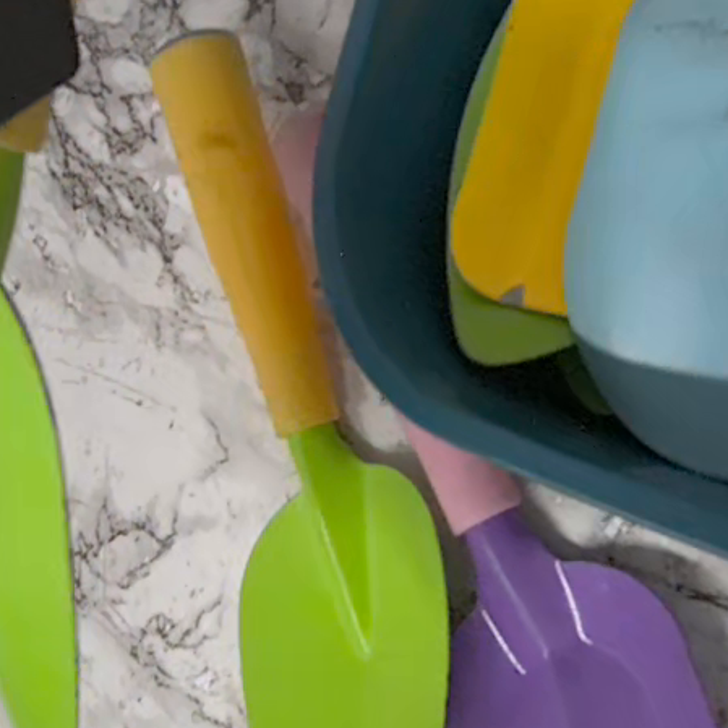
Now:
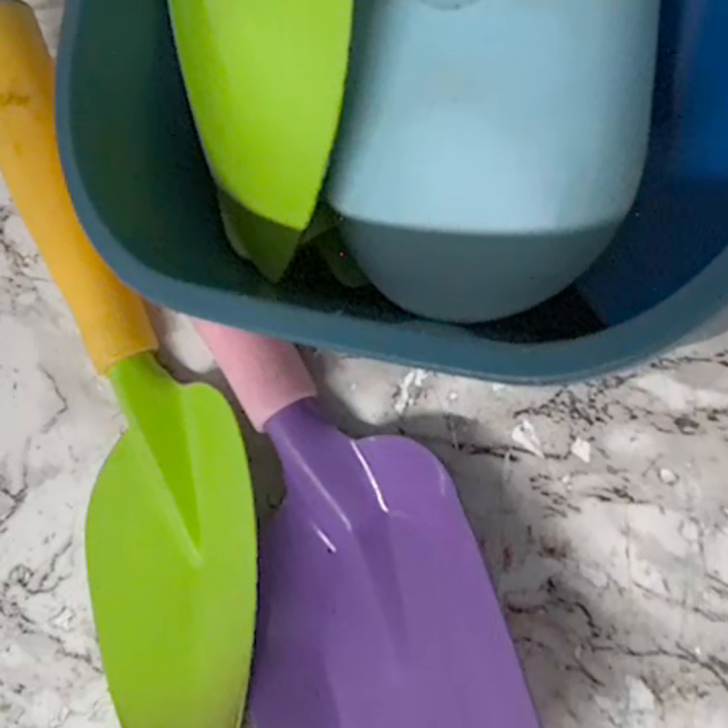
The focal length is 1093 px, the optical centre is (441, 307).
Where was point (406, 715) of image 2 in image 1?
out of view
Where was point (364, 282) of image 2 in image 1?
[607, 413]
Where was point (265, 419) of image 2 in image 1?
[467, 524]
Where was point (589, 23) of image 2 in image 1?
out of view
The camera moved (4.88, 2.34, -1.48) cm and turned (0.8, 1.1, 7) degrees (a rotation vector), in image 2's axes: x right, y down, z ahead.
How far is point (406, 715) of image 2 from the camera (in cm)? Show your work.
Same point in image 1: out of view, so can't triangulate
Depth by eye ≈ 23.7 cm
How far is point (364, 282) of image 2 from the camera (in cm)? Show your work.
Same point in image 1: (607, 413)
Lens distortion: small, but non-square pixels can throw off triangulation
Depth by eye ≈ 23.6 cm
